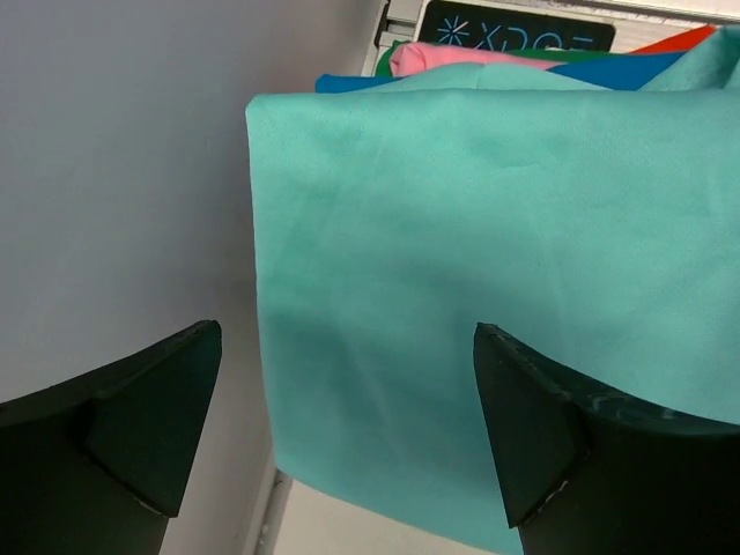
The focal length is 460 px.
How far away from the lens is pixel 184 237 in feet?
0.70

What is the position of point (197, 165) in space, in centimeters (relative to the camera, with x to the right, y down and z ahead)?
(-7.5, -5.3, 20.6)

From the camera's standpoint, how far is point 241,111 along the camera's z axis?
22.2 cm

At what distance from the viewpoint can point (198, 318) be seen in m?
0.24

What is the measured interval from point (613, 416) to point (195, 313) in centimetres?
21.1

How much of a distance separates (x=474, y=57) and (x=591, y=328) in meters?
0.14

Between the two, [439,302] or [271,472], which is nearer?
[439,302]

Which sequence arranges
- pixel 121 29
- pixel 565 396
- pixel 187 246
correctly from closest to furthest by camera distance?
1. pixel 565 396
2. pixel 121 29
3. pixel 187 246

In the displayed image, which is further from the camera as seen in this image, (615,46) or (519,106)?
(615,46)

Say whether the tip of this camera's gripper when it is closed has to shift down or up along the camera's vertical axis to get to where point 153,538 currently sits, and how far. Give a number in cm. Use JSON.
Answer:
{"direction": "down", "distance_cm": 4.3}

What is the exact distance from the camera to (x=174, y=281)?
216 mm

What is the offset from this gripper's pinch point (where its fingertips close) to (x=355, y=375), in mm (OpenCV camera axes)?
(3, 23, 46)

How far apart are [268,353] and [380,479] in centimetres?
7.5

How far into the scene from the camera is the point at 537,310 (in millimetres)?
175

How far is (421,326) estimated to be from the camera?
0.18 meters

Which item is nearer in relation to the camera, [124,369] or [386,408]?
[124,369]

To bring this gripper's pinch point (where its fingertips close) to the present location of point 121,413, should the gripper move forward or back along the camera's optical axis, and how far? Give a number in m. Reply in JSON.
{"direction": "back", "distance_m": 0.059}

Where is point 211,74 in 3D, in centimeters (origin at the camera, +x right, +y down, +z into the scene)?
(-6.5, -9.0, 19.6)

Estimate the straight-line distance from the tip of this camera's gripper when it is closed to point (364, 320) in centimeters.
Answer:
4.1

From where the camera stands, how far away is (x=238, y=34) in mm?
204

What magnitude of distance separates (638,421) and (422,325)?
0.12 meters

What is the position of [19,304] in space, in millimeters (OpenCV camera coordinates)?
(-112, 7, 147)

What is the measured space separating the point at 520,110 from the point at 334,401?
140mm

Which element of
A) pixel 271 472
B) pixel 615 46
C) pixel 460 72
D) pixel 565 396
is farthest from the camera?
pixel 271 472

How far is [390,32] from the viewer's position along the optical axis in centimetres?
30.5

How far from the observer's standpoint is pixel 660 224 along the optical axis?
0.539 ft
